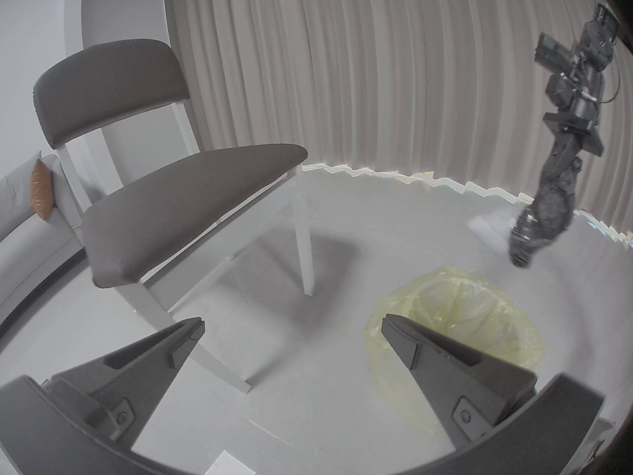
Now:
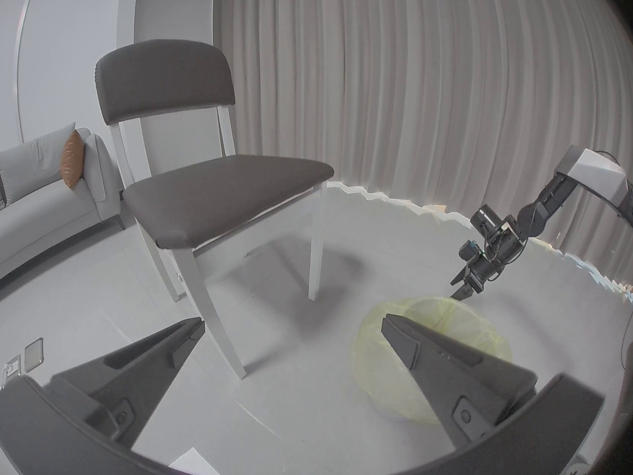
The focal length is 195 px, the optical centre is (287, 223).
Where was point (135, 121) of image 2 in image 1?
[94, 136]
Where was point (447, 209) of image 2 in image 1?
[436, 175]
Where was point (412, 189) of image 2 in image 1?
[397, 159]
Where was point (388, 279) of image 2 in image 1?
[387, 258]
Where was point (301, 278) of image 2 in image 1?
[295, 272]
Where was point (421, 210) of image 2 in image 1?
[409, 179]
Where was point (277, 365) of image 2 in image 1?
[282, 372]
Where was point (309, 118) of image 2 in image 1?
[280, 102]
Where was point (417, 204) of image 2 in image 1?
[405, 173]
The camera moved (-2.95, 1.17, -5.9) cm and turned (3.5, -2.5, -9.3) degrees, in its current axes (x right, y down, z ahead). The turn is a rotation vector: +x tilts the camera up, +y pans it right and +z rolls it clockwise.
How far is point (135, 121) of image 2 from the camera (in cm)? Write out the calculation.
In image 1: (94, 136)
Lens distortion: too large to triangulate
Depth ≈ 94.0 cm
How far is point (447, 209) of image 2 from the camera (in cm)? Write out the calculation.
In image 1: (436, 175)
Lens distortion: too large to triangulate
Depth ≈ 113.2 cm
